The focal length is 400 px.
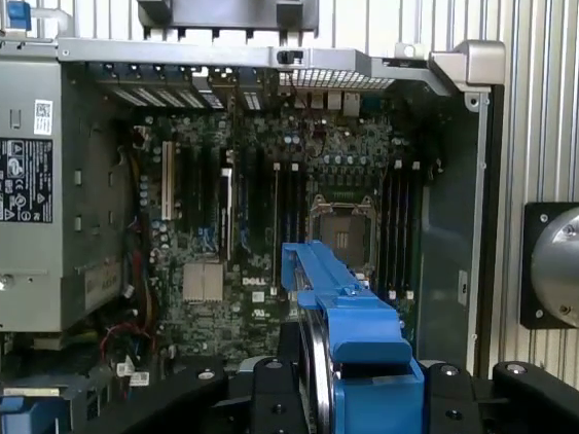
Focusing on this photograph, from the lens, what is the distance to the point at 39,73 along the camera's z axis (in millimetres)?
302

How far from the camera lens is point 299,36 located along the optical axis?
0.469 meters

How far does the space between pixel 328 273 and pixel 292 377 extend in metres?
0.066

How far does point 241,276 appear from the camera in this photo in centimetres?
46.4

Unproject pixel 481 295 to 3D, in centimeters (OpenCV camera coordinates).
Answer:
(15.6, 6.4, 32.2)

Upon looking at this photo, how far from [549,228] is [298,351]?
0.479 meters

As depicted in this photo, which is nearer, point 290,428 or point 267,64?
point 290,428

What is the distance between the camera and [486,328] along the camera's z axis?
1.051ft

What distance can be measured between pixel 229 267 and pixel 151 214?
0.106m

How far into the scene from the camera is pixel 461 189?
1.184 feet

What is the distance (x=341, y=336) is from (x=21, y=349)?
368 millimetres

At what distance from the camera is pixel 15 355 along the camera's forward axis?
0.346 metres

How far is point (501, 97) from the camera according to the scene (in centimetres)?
30.9

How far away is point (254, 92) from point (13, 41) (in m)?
0.184

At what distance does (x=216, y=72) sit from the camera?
34.1 cm

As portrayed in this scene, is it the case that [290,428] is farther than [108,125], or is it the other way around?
[108,125]

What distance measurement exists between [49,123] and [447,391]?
0.325m

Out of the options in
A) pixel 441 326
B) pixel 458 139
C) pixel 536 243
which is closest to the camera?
pixel 458 139

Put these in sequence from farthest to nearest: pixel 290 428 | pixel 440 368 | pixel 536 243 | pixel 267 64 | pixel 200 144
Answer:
pixel 536 243 > pixel 200 144 > pixel 267 64 > pixel 440 368 > pixel 290 428

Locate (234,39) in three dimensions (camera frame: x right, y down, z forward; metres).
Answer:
(-0.063, -0.207, 0.468)

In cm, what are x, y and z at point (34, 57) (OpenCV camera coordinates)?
(-18.9, -11.9, 29.9)

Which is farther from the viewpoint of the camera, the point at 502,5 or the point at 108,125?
the point at 502,5

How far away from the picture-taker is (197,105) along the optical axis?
42.9 centimetres
